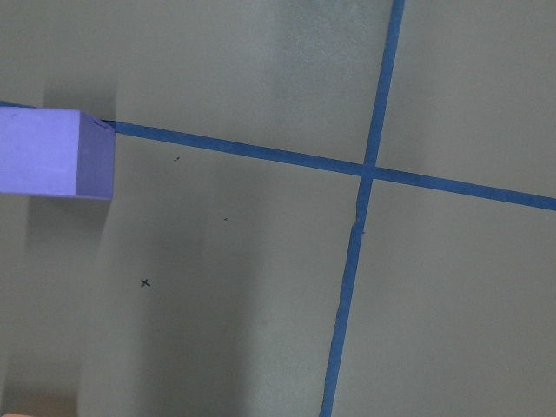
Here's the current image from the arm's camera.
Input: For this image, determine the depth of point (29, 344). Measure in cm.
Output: Close to 33.0 centimeters.
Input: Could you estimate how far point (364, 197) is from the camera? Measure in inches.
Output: I'd estimate 13.1 inches.
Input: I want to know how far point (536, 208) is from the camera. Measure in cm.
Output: I'd estimate 33.2 centimeters.
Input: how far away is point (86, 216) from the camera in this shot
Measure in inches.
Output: It's roughly 13.1 inches from the lens.
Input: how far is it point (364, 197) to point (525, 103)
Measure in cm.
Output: It's about 15.6 centimeters.
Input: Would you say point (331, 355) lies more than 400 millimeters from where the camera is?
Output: No
